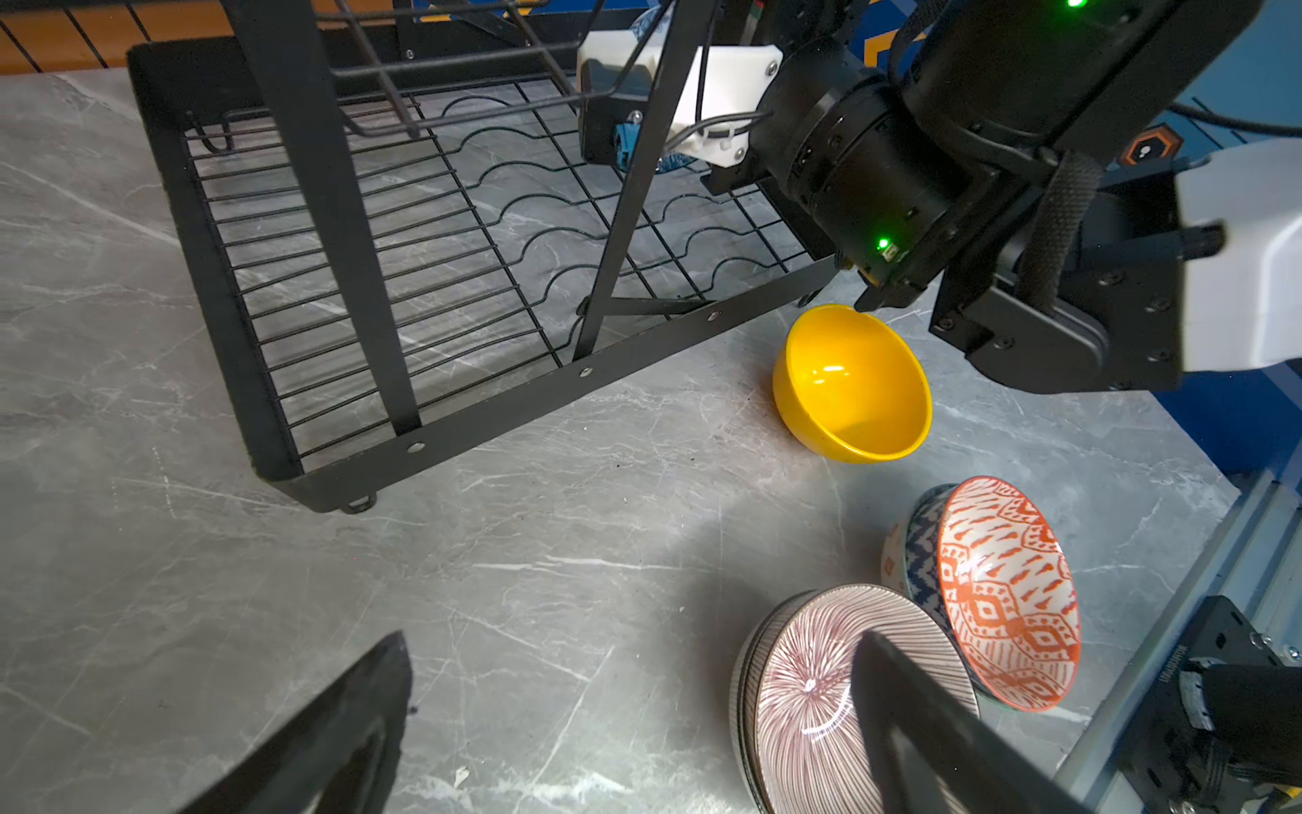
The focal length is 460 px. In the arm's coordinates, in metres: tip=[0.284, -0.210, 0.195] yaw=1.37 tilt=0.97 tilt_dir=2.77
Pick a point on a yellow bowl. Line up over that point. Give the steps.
Yellow bowl: at (852, 391)
Spot straight below the gripper: (549, 659)
Gap right in the picture: about 0.218 m
Gap up in the picture: about 0.172 m
Picture right, in the arm's axes = (cos(yaw), sin(yaw)) = (cos(1.37), sin(1.37)) = (0.199, 0.980)
Picture up, in the arm's axes = (-sin(yaw), cos(yaw)) = (-0.980, 0.199)
Move = gap right * picture right + gap up * picture up = 0.218 * (0.199, 0.980) + 0.172 * (-0.980, 0.199) = (-0.125, 0.248) m
Goal = tip + move = (0.284, -0.210) + (-0.125, 0.248) = (0.159, 0.038) m
Distance to move = sqrt((-0.125)^2 + 0.248^2) = 0.278 m
Lined up before moving (within 0.02 m)? 0.278 >= 0.02, so no
